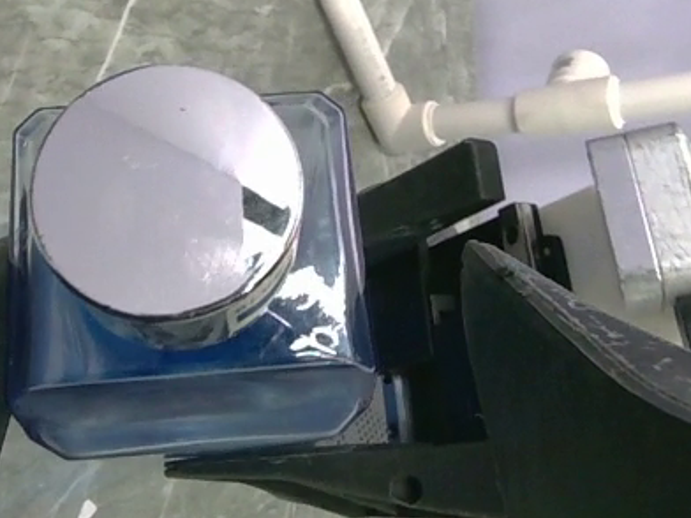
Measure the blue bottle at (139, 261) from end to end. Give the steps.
Physical size ≈ 5.7 cm
Opposite edges: (11, 267), (359, 252)
Apparent size = √((359 - 11)² + (267 - 252)²) = 348 px
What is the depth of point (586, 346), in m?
0.091
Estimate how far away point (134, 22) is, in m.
0.411
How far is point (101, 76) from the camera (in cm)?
39.0
